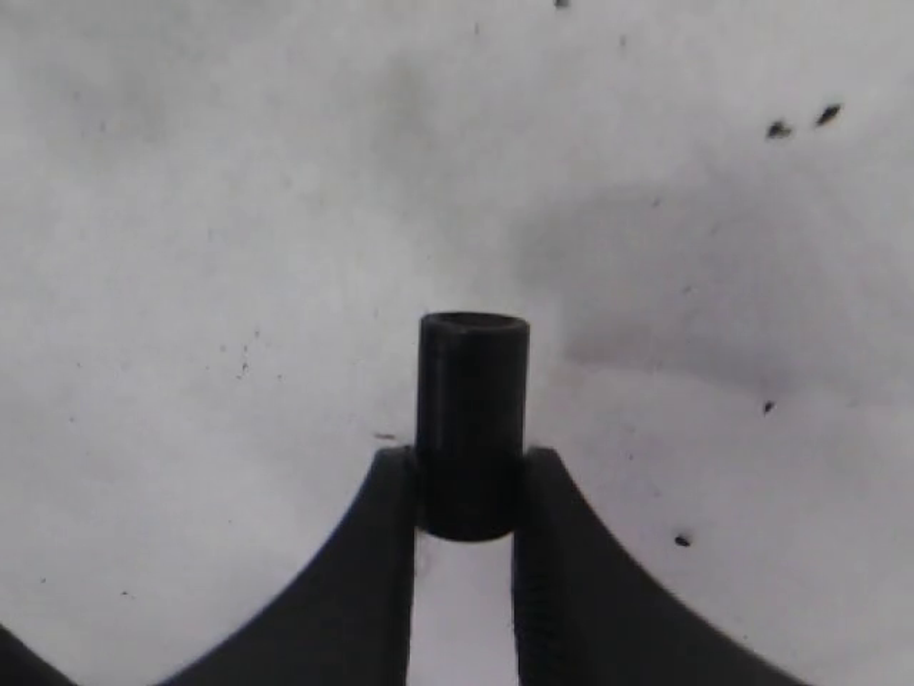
[INFO] the short black sleeve located at (474, 409) z distance from camera (cm): 10.8
[INFO] width across the short black sleeve located at (474, 409) (cm): 1.7
[INFO] longest side of the short black sleeve located at (474, 409) (cm): 3.6
